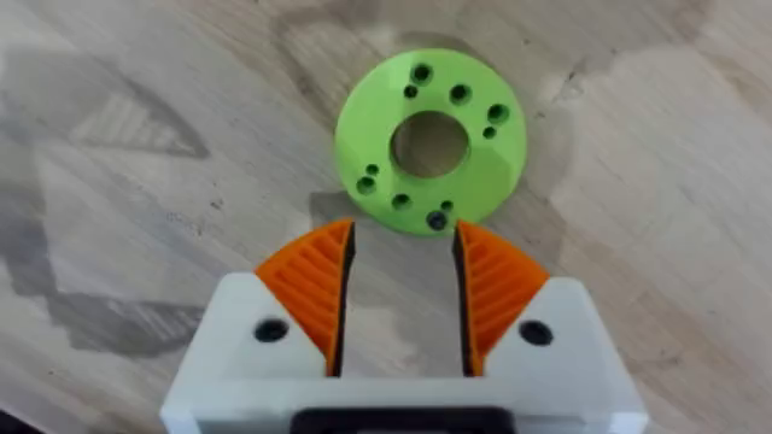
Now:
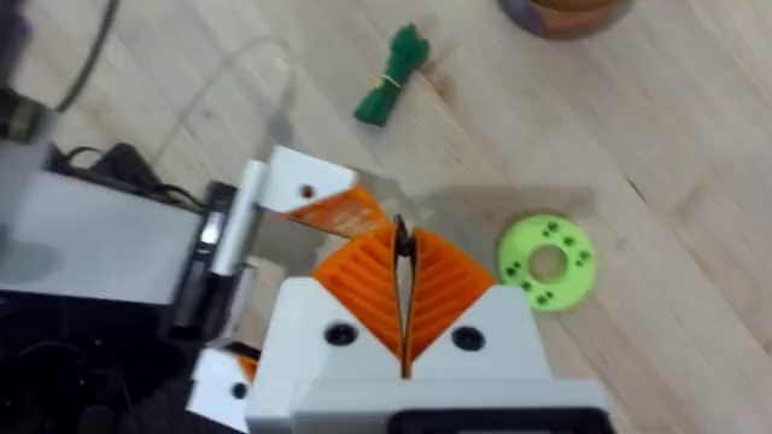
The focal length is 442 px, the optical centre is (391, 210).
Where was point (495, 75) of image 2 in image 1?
out of view
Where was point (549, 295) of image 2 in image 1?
[446, 207]
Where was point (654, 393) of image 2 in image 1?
[652, 311]
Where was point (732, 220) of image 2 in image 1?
out of view
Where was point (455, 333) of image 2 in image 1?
on the gripper
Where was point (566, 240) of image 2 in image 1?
[454, 93]
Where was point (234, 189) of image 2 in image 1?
out of view
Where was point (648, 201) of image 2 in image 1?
out of view
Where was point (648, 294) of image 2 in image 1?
[629, 156]
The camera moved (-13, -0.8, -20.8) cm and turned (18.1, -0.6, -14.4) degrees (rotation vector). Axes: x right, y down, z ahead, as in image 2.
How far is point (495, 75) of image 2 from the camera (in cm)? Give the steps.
Match in image 1: out of view, so can't triangulate
Depth by eye ≈ 43.2 cm
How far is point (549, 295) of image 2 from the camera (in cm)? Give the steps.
Match in image 1: (446, 207)
Lens distortion: small
Without the rotation = (446, 207) rotated by (-18.1, 0.6, 14.4) degrees = (435, 365)
Parallax in x = 435 - 549 = -114 px
Pixels from centre = 435 - 391 = 44 px
Depth = (focal length × move right - pixels from centre × move ahead) / parallax = (442 × (-13) - 44 × (-20.8)) / (-114) = (-5746 - (-915.2)) / (-114) = -4830.8 / (-114) = 42.4 cm
